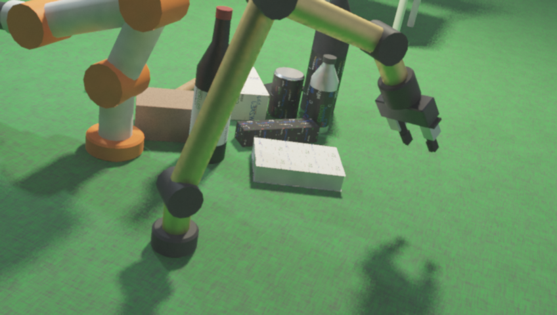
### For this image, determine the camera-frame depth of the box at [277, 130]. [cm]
Estimated at 126 centimetres.

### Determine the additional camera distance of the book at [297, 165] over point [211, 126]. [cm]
Estimated 33 centimetres.

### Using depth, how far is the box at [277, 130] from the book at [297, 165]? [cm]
About 15 centimetres apart.

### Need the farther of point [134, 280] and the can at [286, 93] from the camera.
It would be the can at [286, 93].

